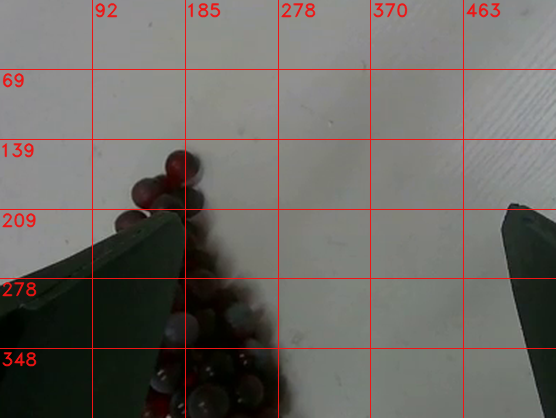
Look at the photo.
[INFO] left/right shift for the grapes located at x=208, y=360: left by 75 millimetres
